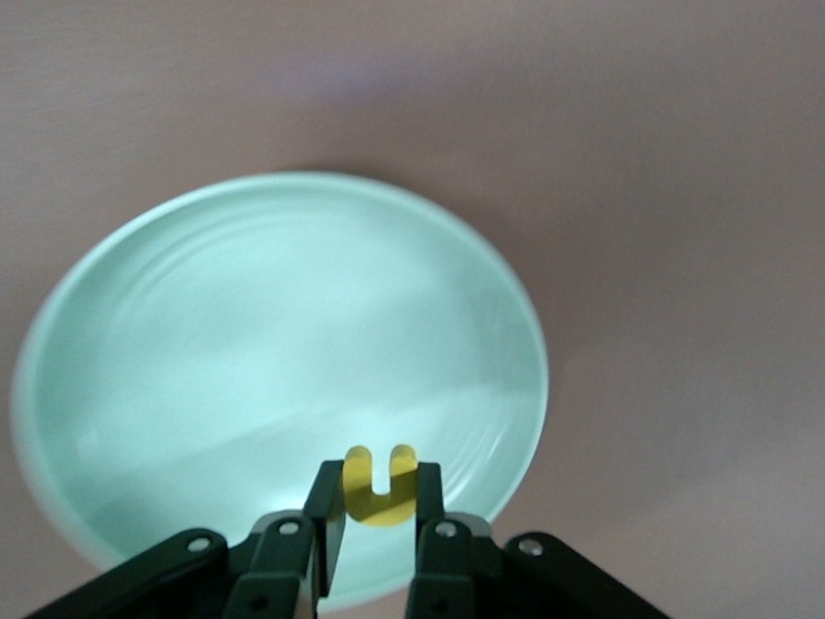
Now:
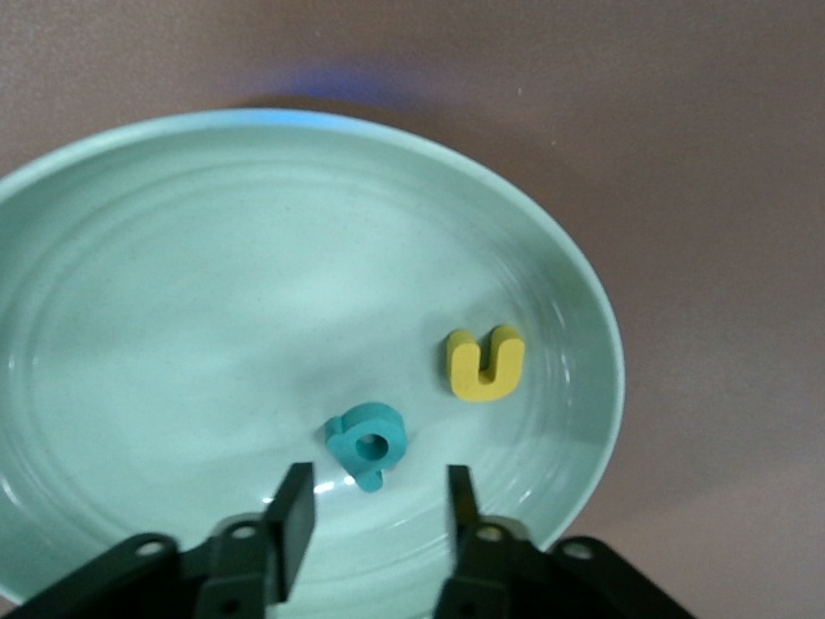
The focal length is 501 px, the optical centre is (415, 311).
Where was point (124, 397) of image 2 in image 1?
[167, 394]
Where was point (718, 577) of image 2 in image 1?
[664, 562]
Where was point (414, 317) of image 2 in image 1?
[384, 327]
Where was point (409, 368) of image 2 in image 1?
[382, 367]
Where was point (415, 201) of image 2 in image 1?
[380, 241]
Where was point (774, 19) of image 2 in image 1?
[615, 116]
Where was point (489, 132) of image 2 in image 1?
[430, 193]
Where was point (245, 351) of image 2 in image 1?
[259, 355]
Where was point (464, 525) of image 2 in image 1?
on the gripper
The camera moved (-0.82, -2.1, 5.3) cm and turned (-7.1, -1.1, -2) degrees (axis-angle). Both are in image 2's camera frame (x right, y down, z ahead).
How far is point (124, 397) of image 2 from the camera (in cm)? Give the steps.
Same point in image 1: (167, 394)
Lens distortion: small
Without the rotation = (167, 394) rotated by (7.1, 1.1, 2) degrees = (180, 322)
Disparity in y = 322 - 397 = -75 px
Pixels from centre = 322 - 311 = 11 px
Depth = (focal length * move down - pixels from centre * move ahead) / disparity = (501 * (-2.1) - 11 * 5.3) / (-75) = (-1052.1 - 58.3) / (-75) = -1110.4 / (-75) = 14.8 cm
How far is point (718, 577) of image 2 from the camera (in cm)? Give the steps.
Same point in image 1: (664, 562)
Lens distortion: small
Without the rotation = (664, 562) rotated by (7.1, 1.1, 2) degrees = (655, 499)
Disparity in y = 499 - 577 = -78 px
Pixels from centre = 499 - 311 = 188 px
Depth = (focal length * move down - pixels from centre * move ahead) / disparity = (501 * (-2.1) - 188 * 5.3) / (-78) = (-1052.1 - 996.4) / (-78) = -2048.5 / (-78) = 26.3 cm
